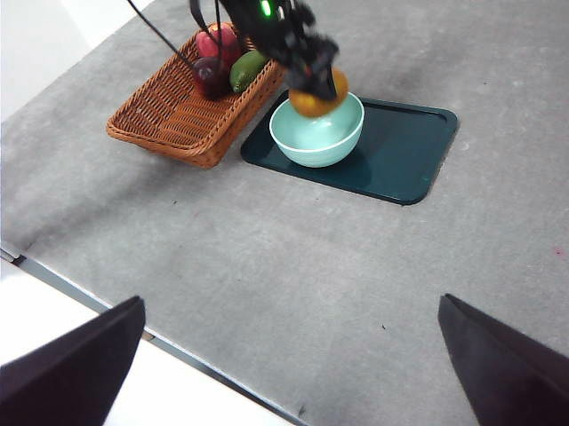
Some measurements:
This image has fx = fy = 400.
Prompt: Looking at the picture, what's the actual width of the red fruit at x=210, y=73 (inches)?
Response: 2.0 in

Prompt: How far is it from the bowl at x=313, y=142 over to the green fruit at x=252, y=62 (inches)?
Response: 6.8 in

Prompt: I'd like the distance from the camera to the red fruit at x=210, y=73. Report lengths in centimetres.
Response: 61.5 cm

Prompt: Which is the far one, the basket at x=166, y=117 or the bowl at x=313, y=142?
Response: the basket

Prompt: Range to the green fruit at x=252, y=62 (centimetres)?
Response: 61.0 cm

